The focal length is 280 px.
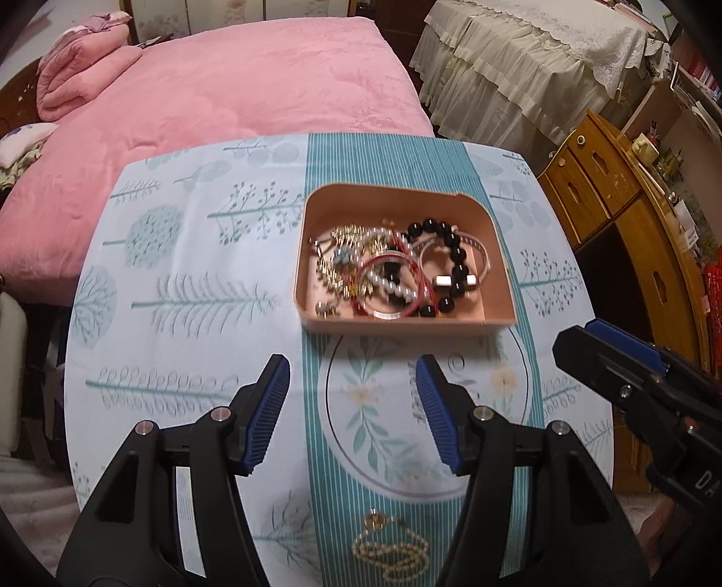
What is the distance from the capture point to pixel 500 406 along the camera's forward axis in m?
0.215

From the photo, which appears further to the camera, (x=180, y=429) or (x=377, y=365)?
(x=377, y=365)

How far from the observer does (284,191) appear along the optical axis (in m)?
0.290

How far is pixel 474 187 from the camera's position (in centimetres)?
32.7

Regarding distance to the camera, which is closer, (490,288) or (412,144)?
(490,288)

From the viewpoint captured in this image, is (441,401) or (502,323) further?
(502,323)

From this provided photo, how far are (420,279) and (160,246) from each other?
0.270 m

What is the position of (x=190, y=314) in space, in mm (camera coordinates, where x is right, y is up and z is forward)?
(-150, -27, 223)

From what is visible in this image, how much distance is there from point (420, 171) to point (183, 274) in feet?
0.983

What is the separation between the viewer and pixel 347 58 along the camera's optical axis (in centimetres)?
73.7

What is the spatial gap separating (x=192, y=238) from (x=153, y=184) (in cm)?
13.5

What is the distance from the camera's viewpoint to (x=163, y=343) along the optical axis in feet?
0.682

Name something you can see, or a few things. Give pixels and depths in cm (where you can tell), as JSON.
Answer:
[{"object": "pink bed", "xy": [226, 90], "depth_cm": 60.5}, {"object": "lace-covered table", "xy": [519, 59]}, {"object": "pink tray", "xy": [497, 253], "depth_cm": 23.0}, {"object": "black bead bracelet", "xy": [456, 253]}, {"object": "gold pendant", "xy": [393, 549]}, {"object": "pearl strand", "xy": [384, 282]}]

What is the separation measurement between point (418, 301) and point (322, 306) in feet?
0.265

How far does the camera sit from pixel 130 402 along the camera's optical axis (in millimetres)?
179

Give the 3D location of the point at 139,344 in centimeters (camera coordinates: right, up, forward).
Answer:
(-20.5, -5.7, 20.4)

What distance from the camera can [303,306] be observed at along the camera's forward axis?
0.730ft

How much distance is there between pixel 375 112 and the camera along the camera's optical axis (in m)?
0.576
